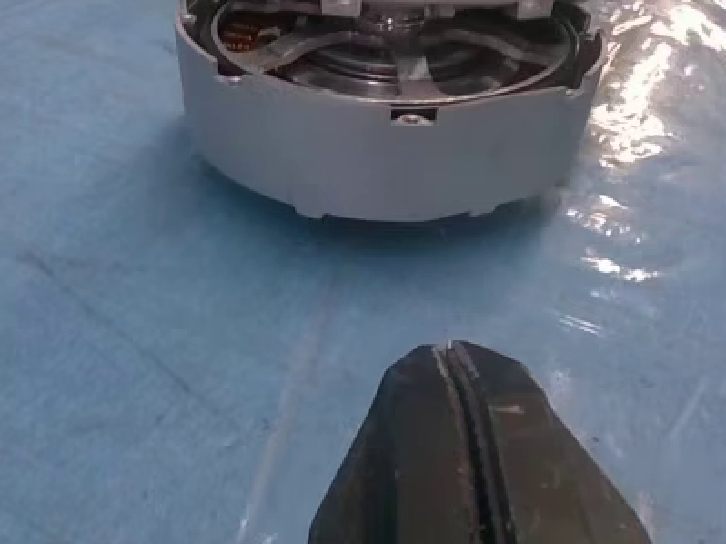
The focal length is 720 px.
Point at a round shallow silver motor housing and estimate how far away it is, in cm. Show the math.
Pixel: (388, 64)
Opposite edges: (181, 62), (601, 62)
Span in the image = 601 - 181 = 420 px
Actual span ~ 8.5 cm
Distance from the camera = focal length * actual span / span in the image = 720 * 8.5 / 420 = 14.6 cm
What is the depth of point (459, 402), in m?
0.079
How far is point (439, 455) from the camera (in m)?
0.070
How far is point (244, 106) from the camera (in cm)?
13.2
